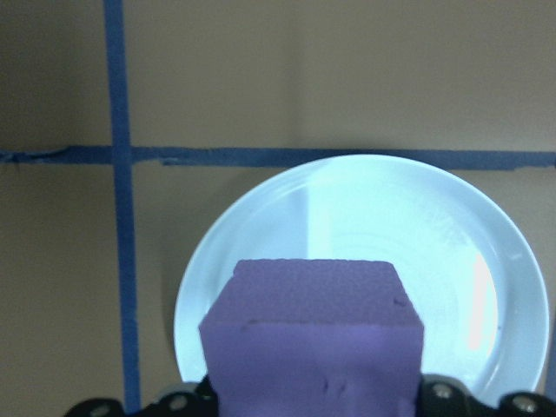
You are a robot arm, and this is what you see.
Operator: Can you tell how far the spot at column 271, row 123 is from the camera?
A) 10.2 centimeters
B) 2.4 centimeters
C) 21.2 centimeters
D) 5.0 centimeters
Robot: C) 21.2 centimeters
Operator: Can you tell how far the spot at column 241, row 122 is from the camera?
A) 38.5 centimeters
B) 69.9 centimeters
C) 21.3 centimeters
D) 126.6 centimeters
Robot: C) 21.3 centimeters
Operator: Can you tell how far the spot at column 480, row 250 is from the camera?
A) 86.6 centimeters
B) 22.1 centimeters
C) 171.3 centimeters
D) 43.8 centimeters
Robot: B) 22.1 centimeters
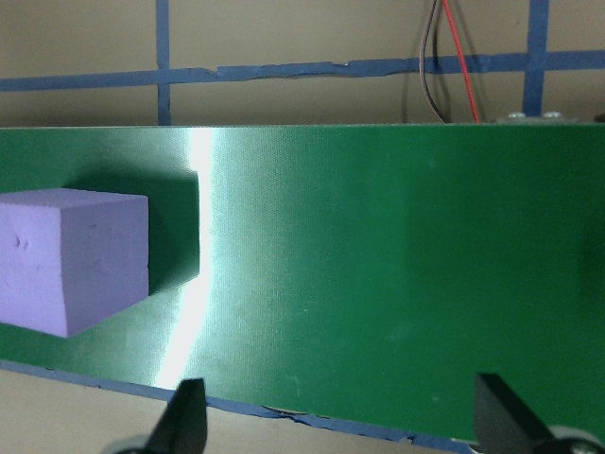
Operator: Can you tell how far the spot at column 60, row 441 is from the camera?
A) 38.6 centimeters
B) 27.4 centimeters
Robot: A) 38.6 centimeters
Operator: Can you tell how far the spot at column 500, row 233 is from the camera?
A) 19.6 centimeters
B) 9.7 centimeters
Robot: A) 19.6 centimeters
Operator: Can you tell how far the spot at column 280, row 333 is from the camera?
A) 7.4 centimeters
B) 15.8 centimeters
C) 23.0 centimeters
D) 10.8 centimeters
Robot: C) 23.0 centimeters
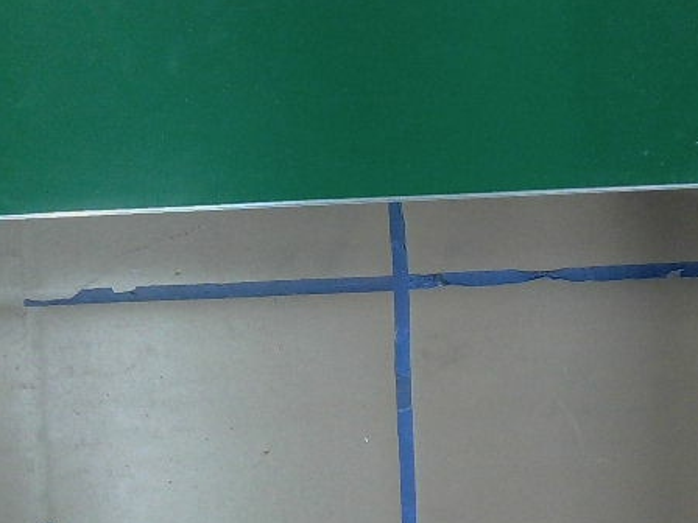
Operator: Can you tell how far the spot at column 260, row 343 is from the camera?
A) 75.9 centimeters
B) 48.0 centimeters
Robot: B) 48.0 centimeters
Operator: Can you tell how far the spot at column 385, row 112 is from the camera?
A) 24.8 centimeters
B) 40.2 centimeters
Robot: B) 40.2 centimeters
Operator: Can you tell how far the spot at column 326, row 114 is from the camera?
A) 40.3 centimeters
B) 27.5 centimeters
Robot: A) 40.3 centimeters
